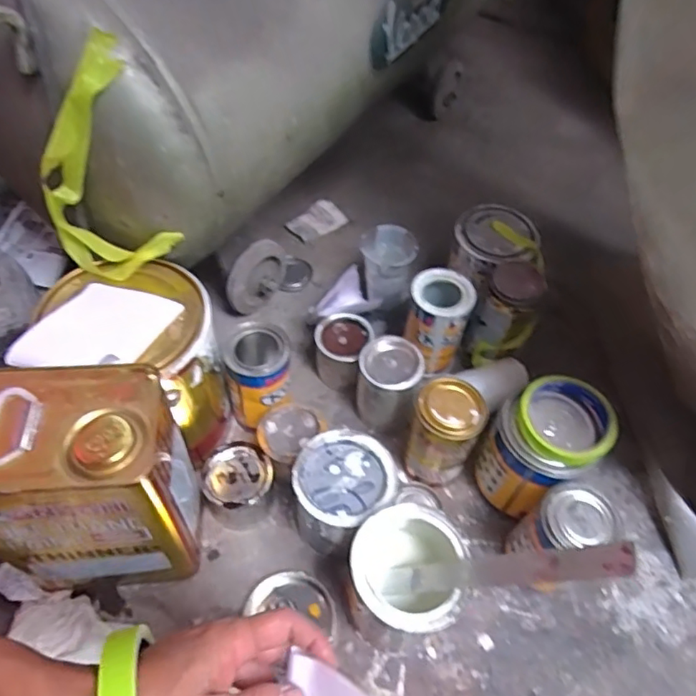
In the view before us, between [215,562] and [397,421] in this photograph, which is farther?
[397,421]

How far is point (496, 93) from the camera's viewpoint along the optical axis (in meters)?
1.265

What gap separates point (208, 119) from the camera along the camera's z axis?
50.5 centimetres

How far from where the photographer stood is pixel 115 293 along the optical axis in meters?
0.559

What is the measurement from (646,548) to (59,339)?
2.185 ft

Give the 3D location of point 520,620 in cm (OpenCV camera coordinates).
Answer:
(18.2, 28.7, 60.0)

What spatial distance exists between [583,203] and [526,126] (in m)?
0.261

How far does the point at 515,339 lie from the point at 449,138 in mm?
602

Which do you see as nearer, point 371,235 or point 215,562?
point 215,562

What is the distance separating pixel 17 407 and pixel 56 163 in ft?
0.709

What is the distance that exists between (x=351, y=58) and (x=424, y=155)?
0.501 metres

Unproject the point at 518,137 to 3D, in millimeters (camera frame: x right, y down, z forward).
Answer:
(350, -434, 1171)

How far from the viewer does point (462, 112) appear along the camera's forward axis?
47.47 inches

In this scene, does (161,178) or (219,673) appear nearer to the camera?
(219,673)

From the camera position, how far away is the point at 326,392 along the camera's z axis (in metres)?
0.753

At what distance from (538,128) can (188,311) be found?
927mm

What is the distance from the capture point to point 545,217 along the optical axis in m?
1.020

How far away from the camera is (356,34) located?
0.622 meters

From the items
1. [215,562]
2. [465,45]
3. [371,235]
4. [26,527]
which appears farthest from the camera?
[465,45]

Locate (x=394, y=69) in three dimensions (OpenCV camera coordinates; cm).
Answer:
(6.4, -38.1, 77.9)

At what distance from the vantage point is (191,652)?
317 mm

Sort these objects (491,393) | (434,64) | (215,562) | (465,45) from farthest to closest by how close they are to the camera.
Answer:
(465,45) → (434,64) → (491,393) → (215,562)

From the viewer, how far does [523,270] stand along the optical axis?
27.45 inches
